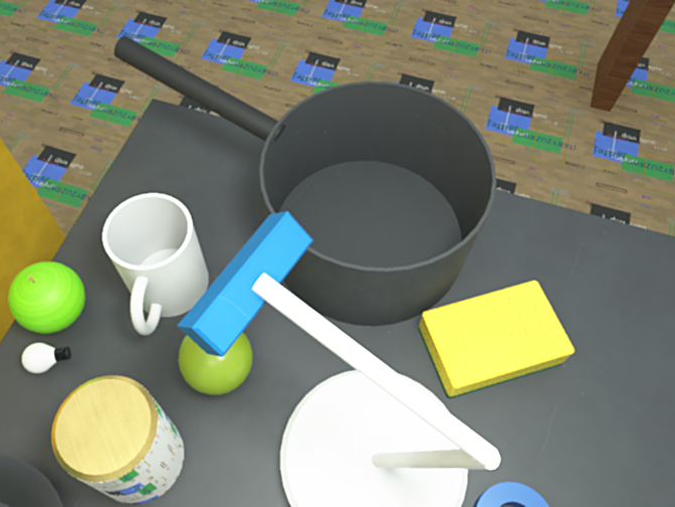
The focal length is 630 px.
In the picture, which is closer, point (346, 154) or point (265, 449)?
point (265, 449)

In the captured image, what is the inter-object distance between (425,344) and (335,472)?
0.14 meters

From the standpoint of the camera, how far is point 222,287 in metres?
0.35

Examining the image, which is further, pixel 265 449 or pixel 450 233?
pixel 450 233

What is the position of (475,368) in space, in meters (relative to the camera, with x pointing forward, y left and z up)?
(0.536, -0.116, -0.097)

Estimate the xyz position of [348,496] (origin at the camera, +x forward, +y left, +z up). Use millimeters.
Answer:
(497, -8, -192)

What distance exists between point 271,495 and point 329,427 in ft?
0.24

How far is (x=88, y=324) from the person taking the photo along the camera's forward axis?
0.58 metres

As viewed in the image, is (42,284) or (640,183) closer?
(42,284)

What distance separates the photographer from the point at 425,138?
0.62 m

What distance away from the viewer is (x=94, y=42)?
1.87 metres

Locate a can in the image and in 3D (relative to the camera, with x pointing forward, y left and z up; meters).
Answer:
[118,440], at (0.421, 0.150, -0.128)

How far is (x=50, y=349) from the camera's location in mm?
545

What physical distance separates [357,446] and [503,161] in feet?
4.28

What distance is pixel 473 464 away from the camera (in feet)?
1.19

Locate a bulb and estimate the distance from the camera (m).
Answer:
(43, 357), 0.538 m

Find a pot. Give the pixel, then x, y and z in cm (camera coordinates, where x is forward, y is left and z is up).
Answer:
(362,188), at (66.1, -2.6, 6.8)

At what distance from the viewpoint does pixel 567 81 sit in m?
1.83

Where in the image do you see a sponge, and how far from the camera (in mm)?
[493,339], 550 mm

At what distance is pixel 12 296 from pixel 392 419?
1.134 feet

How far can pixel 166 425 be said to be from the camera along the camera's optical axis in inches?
18.17
